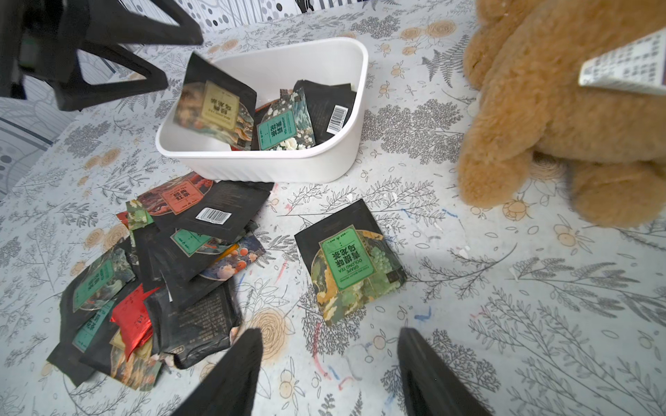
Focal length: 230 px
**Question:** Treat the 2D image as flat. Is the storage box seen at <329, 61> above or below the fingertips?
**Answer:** above

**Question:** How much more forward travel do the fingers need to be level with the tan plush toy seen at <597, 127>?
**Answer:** 6.6 centimeters

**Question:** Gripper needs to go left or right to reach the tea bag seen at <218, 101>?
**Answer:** left

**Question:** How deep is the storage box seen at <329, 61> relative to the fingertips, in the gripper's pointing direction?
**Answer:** 29.3 centimeters

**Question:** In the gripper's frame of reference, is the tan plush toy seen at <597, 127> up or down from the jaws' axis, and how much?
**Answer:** up 6.8 centimeters

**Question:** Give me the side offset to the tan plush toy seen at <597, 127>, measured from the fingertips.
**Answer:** right 14.0 centimeters

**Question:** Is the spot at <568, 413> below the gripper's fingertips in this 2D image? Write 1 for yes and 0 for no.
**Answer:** 1

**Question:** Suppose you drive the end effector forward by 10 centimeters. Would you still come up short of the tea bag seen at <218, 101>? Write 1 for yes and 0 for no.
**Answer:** 1

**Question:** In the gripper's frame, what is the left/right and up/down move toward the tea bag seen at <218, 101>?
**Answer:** left 14.1 centimeters, up 6.9 centimeters

